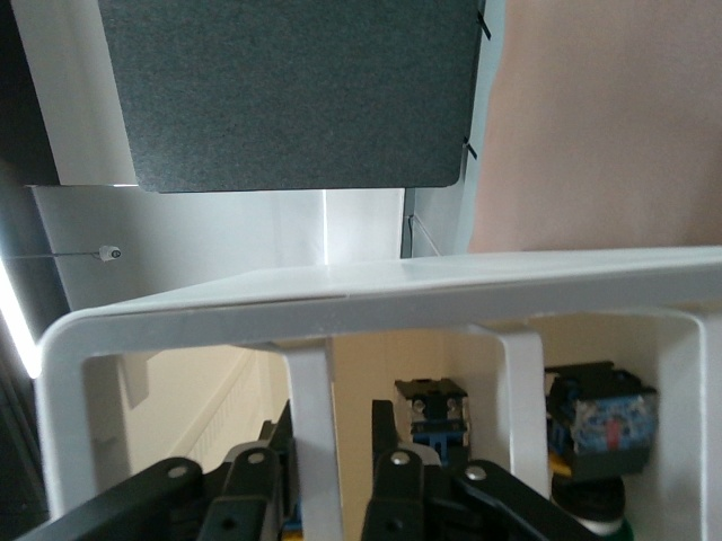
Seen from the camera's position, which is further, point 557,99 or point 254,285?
point 557,99

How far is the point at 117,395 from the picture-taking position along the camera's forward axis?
0.127 m

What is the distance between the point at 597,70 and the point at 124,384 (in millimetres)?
378

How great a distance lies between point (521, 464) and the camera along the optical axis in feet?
0.452

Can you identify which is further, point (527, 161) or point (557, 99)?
point (527, 161)

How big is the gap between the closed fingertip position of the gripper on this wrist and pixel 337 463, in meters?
0.035

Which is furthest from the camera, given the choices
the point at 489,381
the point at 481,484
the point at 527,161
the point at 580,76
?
the point at 527,161

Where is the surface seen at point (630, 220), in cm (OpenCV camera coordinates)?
(18.8, -3.9, 30.8)

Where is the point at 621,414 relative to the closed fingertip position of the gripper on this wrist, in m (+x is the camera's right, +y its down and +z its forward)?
(0.112, -0.007, 0.007)

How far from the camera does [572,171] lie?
37.5 cm

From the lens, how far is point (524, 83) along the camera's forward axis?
0.452 m

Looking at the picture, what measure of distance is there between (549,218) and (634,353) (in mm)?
261

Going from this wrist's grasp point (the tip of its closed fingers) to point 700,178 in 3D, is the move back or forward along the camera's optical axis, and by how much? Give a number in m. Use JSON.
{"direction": "forward", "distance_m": 0.087}

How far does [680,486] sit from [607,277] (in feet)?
0.306

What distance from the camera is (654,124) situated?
0.927ft

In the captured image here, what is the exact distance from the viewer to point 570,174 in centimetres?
37.9

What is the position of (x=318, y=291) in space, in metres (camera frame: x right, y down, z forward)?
(-0.013, 0.004, 0.122)

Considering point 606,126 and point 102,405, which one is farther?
point 606,126

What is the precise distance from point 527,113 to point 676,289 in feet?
1.209

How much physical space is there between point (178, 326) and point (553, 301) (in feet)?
0.347

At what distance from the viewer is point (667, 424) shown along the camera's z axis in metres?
0.164

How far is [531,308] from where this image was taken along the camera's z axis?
0.417 ft

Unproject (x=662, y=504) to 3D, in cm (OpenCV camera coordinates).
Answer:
(11.6, 8.9, 16.9)

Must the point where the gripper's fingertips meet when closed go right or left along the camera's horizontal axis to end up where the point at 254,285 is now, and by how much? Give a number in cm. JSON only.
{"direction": "left", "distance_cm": 3.3}

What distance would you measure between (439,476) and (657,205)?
0.846ft

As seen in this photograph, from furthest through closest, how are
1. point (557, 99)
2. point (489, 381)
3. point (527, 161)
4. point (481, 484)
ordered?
point (527, 161)
point (557, 99)
point (489, 381)
point (481, 484)

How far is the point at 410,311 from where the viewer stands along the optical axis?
0.123m
